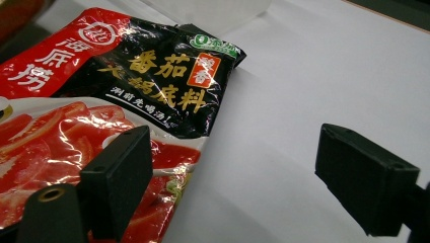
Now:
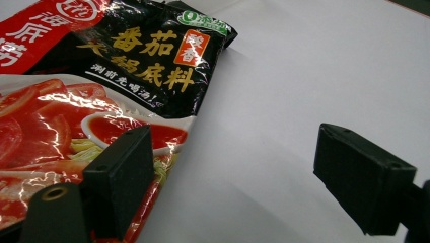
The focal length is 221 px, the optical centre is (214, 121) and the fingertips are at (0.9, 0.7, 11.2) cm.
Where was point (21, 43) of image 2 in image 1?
[48, 68]
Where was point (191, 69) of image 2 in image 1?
[203, 90]
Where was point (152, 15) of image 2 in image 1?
[166, 39]
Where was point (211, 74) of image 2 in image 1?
[222, 95]
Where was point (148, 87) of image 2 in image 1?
[163, 108]
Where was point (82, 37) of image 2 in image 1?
[102, 61]
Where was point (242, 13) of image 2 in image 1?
[250, 33]
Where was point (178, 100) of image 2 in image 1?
[192, 121]
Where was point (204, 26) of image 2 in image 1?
[215, 49]
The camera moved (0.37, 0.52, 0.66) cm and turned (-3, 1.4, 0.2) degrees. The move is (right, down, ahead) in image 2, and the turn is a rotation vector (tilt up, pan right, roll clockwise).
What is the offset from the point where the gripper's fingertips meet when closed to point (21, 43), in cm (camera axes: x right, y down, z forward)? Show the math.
In image 1: (48, 68)
Lens distortion: small
Without the rotation = (48, 68) rotated by (3, -1.4, -0.2) degrees = (37, 55)
Shift in x = 37 - 21 = 16 px
Pixels from centre = 37 - 214 = -177 px
Depth = (focal length * move right - pixels from centre * move ahead) / shift = (221 * 0.37 - (-177) * 0.66) / 16 = (81.77 - (-116.82)) / 16 = 198.59 / 16 = 12.4 cm
Right of the camera = (x - centre x) * depth / focal length = (21 - 214) * 12.4 / 221 = -10.8 cm
Down from the camera = (y - centre y) * depth / focal length = (43 - 121) * 12.4 / 221 = -4.4 cm
Offset = (right, down, depth) - fingertips = (-10.8, -4.4, 12.4) - (0.9, 0.7, 11.2) = (-11.7, -5.1, 1.2) cm
Would closing now pinch that exact spot? no
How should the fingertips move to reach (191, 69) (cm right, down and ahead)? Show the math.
In image 1: (203, 90)
Lens distortion: small
Without the rotation = (203, 90) rotated by (3, -1.4, -0.2) degrees = (197, 78)
Shift in y = 78 - 69 = 9 px, too small to triangulate
Estimated depth: about 14.4 cm
Right of the camera = (x - centre x) * depth / focal length = (191 - 214) * 14.4 / 221 = -1.5 cm
Down from the camera = (y - centre y) * depth / focal length = (69 - 121) * 14.4 / 221 = -3.4 cm
Offset = (right, down, depth) - fingertips = (-1.5, -3.4, 14.4) - (0.9, 0.7, 11.2) = (-2.4, -4.1, 3.2) cm
Would closing now pinch that exact spot? no
